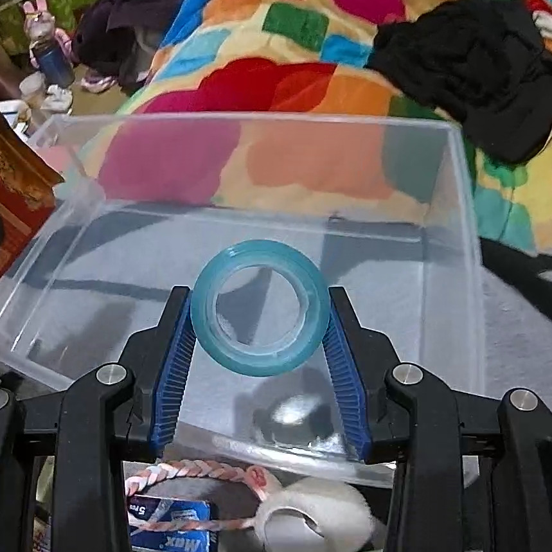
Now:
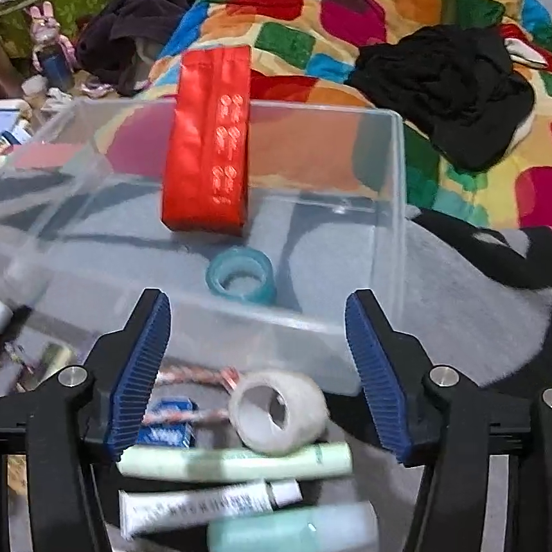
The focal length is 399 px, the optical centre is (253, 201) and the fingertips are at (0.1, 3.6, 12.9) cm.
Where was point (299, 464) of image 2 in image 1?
out of view
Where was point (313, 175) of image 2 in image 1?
[346, 198]
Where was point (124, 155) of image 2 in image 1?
[117, 179]
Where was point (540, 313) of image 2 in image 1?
out of view
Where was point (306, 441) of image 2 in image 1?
out of view
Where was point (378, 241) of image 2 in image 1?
[428, 282]
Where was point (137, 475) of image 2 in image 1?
out of view
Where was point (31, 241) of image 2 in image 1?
[17, 289]
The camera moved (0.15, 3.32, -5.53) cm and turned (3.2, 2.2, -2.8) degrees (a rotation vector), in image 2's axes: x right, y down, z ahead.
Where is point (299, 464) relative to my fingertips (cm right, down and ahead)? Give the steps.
In image 1: out of view, so can't triangulate
Depth by eye: about 14.4 cm
Right of the camera: about 2.0 cm
Down from the camera: about 11.3 cm
From the fingertips = (right, down, depth) - fingertips = (2.0, 11.3, 14.4) - (0.1, 3.6, 12.9) = (1.9, 7.7, 1.5) cm
If I closed now, would that point be between the fingertips? no
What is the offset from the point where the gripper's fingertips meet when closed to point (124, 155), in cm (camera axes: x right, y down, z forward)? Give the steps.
In image 1: (117, 179)
Lens distortion: small
With the camera's turn undone = (117, 179) rotated by (-3.2, -2.2, 2.8) degrees = (101, 194)
Parallax in y = 194 - 155 = 39 px
Pixels from centre = 194 - 201 = -7 px
Depth = (focal length * move down - pixels from centre * move ahead) / parallax = (399 * 3.32 - (-7) * (-5.53)) / 39 = (1324.68 - 38.71) / 39 = 1285.97 / 39 = 33.0 cm
Right of the camera: about -11.2 cm
Down from the camera: about -3.9 cm
From the fingertips = (right, down, depth) - fingertips = (-11.2, -3.9, 33.0) - (0.1, 3.6, 12.9) = (-11.3, -7.5, 20.1) cm
If I closed now, would that point be between the fingertips? no
